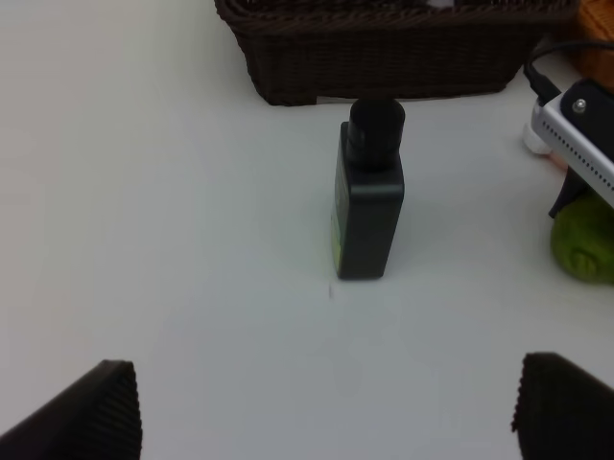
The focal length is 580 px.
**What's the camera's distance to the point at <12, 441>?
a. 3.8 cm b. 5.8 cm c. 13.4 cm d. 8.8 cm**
d. 8.8 cm

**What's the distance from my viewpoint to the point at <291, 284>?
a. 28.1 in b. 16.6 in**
b. 16.6 in

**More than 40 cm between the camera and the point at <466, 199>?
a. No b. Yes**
b. Yes

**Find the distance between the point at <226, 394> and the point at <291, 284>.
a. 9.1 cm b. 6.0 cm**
a. 9.1 cm

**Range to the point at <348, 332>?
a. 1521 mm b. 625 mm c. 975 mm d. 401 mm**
d. 401 mm

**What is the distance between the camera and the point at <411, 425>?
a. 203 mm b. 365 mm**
b. 365 mm

